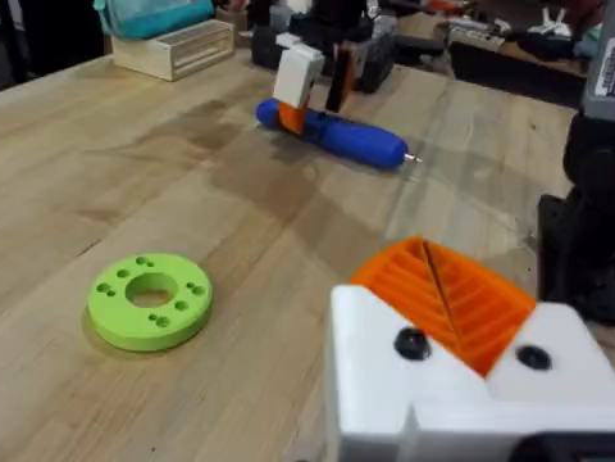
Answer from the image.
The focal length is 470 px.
**Question:** Between the spot at 238,442 and the spot at 162,390, what's the distance?
(A) 43 mm
(B) 63 mm
**Answer:** B

**Question:** Is the spot at 322,185 more distant from the camera than 800 mm?
(A) Yes
(B) No
**Answer:** B

**Question:** Depth reading at the spot at 32,267?
(A) 700 mm
(B) 208 mm
(C) 382 mm
**Answer:** C

**Question:** Along the viewing direction, how far away is the spot at 9,401?
(A) 194 mm
(B) 290 mm
(C) 432 mm
**Answer:** B

**Question:** What's the depth of the spot at 238,442 in this frame?
(A) 476 mm
(B) 289 mm
**Answer:** B

